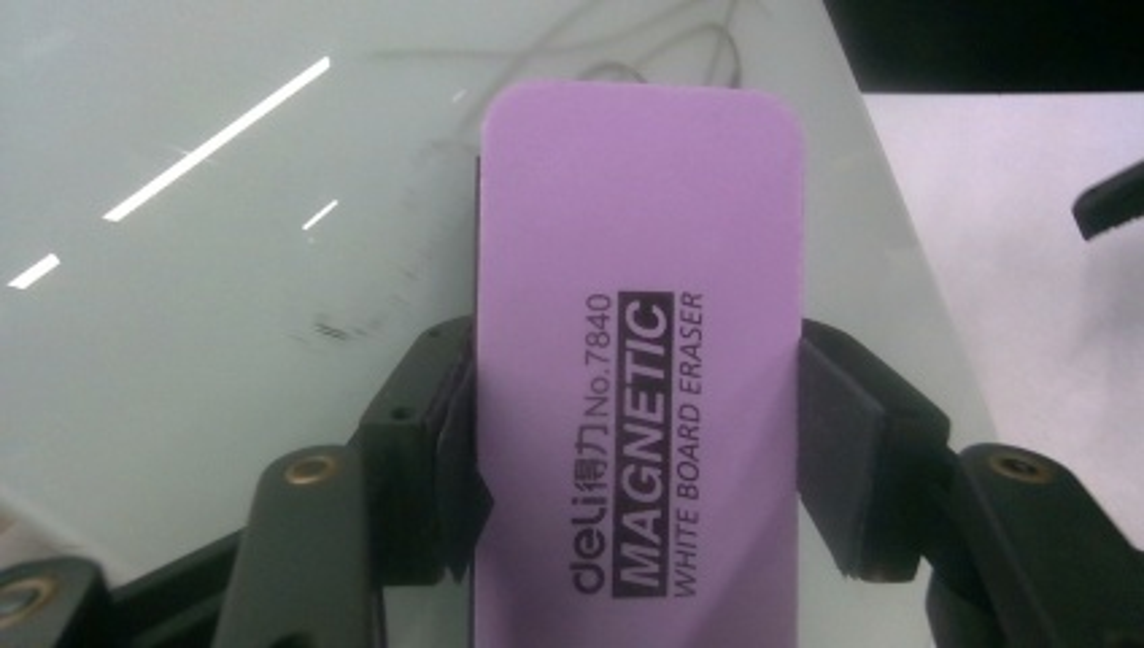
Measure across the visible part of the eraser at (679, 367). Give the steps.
Real size ~ 4.4 cm
Edges: (478, 364), (793, 370)
Size in the image = sqrt((793 - 478)**2 + (370 - 364)**2) = 315 px
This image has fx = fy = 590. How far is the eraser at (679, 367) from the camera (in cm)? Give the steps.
Distance from the camera = focal length * real size / size in the image = 590 * 4.4 / 315 = 8.2 cm
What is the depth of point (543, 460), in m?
0.079
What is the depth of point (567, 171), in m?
0.078
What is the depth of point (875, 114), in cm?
47.2
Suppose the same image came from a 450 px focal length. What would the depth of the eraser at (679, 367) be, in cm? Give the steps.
Distance from the camera = focal length * real size / size in the image = 450 * 4.4 / 315 = 6.3 cm
